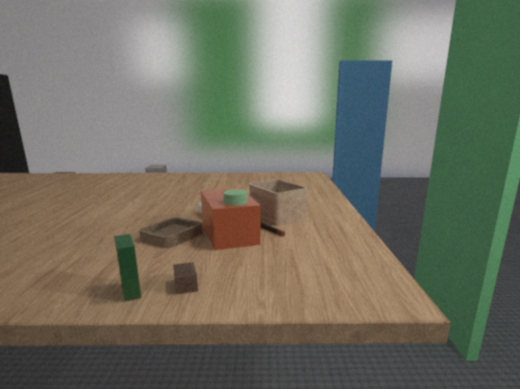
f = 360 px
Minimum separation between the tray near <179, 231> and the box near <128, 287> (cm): 11.8
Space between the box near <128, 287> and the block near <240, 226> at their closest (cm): 13.9
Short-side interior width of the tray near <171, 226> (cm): 6.0
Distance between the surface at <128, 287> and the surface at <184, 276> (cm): 6.6
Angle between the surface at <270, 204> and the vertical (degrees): 0
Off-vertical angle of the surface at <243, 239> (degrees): 0
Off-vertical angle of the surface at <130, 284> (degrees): 0
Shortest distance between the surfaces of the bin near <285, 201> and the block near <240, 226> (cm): 4.0
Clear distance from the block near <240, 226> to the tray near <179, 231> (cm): 0.7
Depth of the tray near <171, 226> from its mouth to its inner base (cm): 1.1
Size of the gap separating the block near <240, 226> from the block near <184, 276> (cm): 9.6
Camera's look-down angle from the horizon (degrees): 14
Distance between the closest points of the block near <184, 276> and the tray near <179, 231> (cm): 11.9
